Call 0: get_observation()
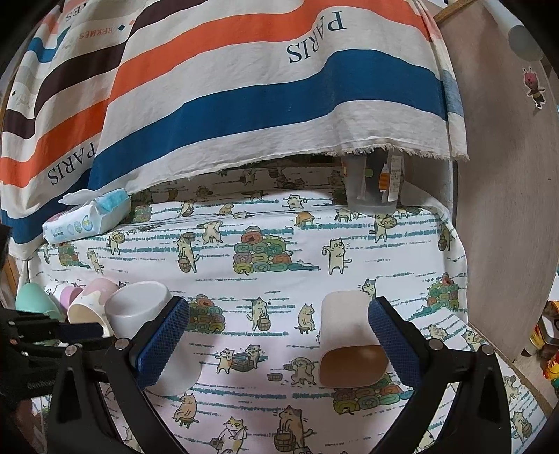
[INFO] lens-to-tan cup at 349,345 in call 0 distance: 16.1 centimetres.
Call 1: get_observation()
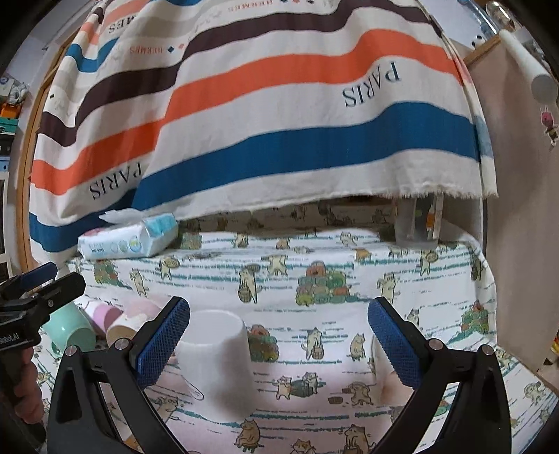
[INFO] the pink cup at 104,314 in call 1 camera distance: 26.5 centimetres.
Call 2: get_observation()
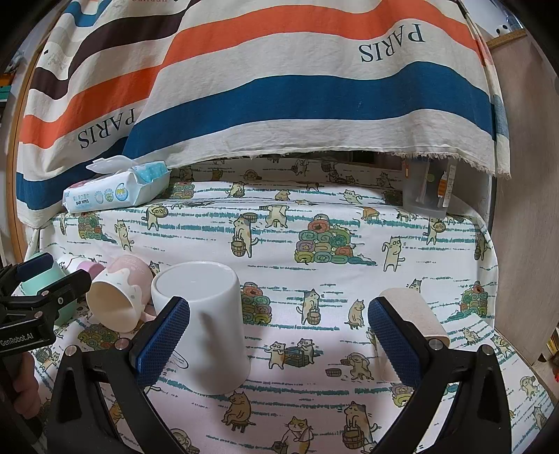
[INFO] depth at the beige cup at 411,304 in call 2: 20.1 centimetres.
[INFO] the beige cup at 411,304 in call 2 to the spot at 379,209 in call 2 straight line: 12.9 centimetres.
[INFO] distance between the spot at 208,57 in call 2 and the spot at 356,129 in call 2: 24.9 centimetres.
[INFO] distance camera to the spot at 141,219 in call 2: 26.0 centimetres.
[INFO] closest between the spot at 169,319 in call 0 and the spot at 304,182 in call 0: The spot at 169,319 in call 0.
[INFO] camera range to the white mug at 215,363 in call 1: 15.3 centimetres.
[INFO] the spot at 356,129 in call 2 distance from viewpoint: 25.9 centimetres.
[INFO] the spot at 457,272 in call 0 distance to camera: 24.7 centimetres.
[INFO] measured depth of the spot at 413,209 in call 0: 26.9 centimetres.
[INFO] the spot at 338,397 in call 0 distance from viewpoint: 16.4 centimetres.
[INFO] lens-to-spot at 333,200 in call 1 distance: 42.9 centimetres.
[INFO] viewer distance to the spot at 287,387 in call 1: 21.8 centimetres.
